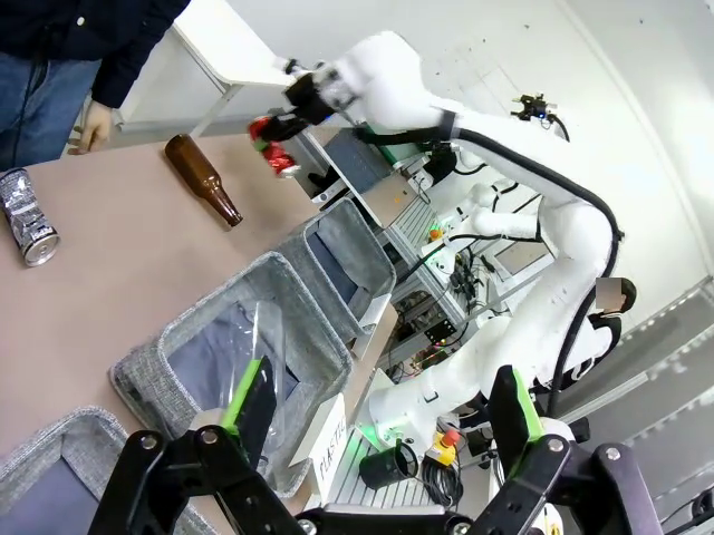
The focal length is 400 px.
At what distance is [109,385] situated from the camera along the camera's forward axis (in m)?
0.386

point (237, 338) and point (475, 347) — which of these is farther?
point (475, 347)

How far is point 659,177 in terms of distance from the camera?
7.309 ft

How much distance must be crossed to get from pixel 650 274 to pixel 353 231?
9.321ft

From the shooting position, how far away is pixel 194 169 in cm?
67.4

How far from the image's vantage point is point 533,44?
2223 mm

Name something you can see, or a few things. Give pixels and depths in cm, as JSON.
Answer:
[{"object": "silver can", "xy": [25, 217], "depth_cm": 36.5}]

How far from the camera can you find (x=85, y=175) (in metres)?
0.527

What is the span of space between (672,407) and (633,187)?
5.042 feet

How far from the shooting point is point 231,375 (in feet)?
1.716

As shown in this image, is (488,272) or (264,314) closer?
(264,314)

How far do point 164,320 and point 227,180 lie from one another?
0.394 m

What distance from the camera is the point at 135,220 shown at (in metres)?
0.564

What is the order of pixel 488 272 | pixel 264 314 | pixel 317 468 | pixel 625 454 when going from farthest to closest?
pixel 488 272, pixel 264 314, pixel 317 468, pixel 625 454

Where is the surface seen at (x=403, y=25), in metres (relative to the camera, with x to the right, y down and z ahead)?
(0.376, -1.743, 2.422)

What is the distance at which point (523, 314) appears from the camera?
70.3 centimetres

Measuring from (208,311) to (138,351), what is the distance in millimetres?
149

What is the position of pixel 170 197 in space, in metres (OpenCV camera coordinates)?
(-0.311, -0.137, 0.649)
